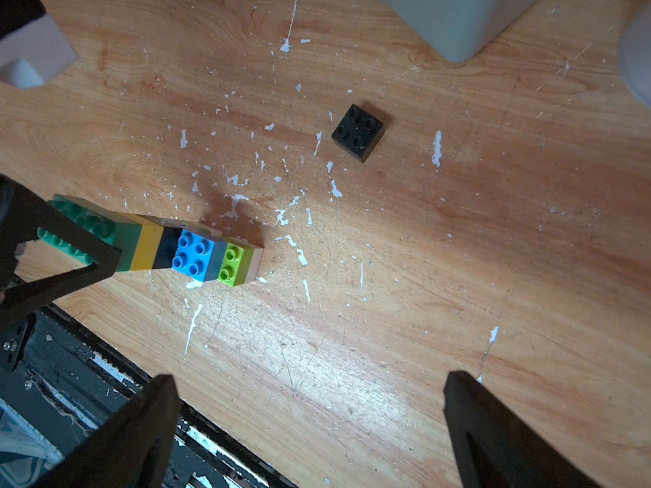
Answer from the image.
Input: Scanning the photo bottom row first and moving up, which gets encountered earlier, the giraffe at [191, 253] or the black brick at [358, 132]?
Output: the giraffe
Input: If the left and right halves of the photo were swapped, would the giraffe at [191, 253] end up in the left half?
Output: no
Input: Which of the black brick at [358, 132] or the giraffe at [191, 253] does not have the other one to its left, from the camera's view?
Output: the giraffe
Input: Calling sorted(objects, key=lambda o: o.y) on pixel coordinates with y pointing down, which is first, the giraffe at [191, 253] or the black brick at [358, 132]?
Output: the black brick
